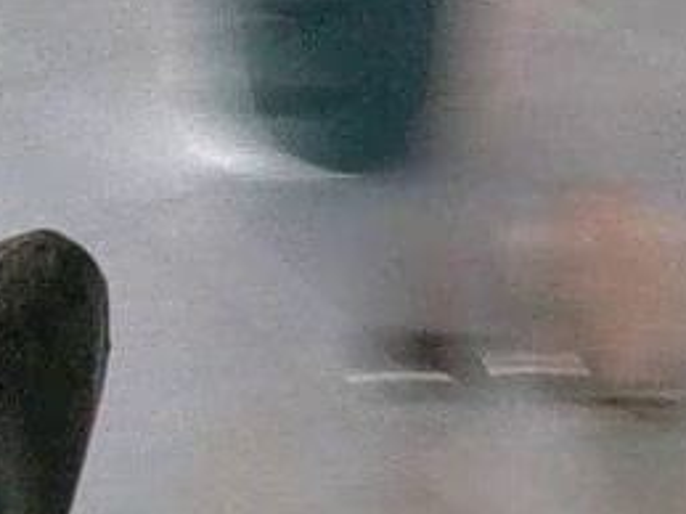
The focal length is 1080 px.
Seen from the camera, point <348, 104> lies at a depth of 27.7 centimeters.
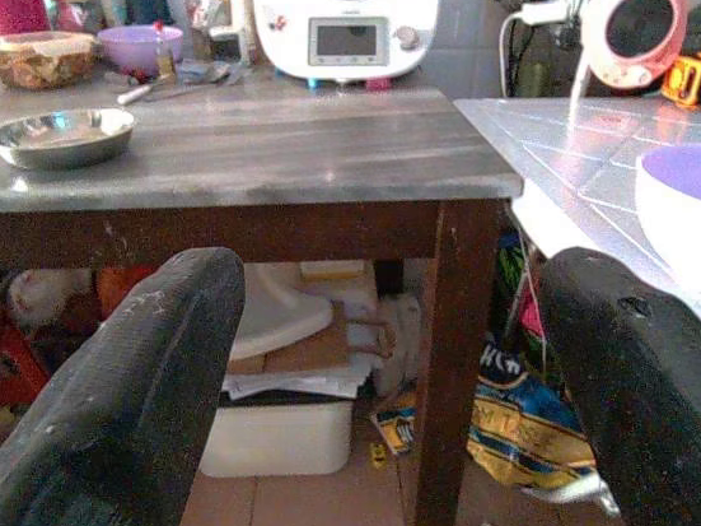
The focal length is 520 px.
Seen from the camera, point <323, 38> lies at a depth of 76.9 centimeters.
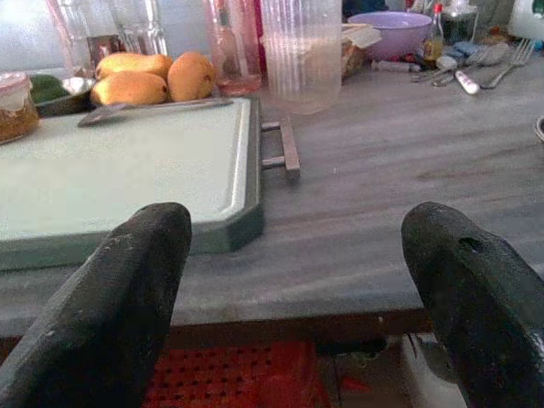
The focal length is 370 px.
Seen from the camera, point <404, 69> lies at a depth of 56.3 centimeters.
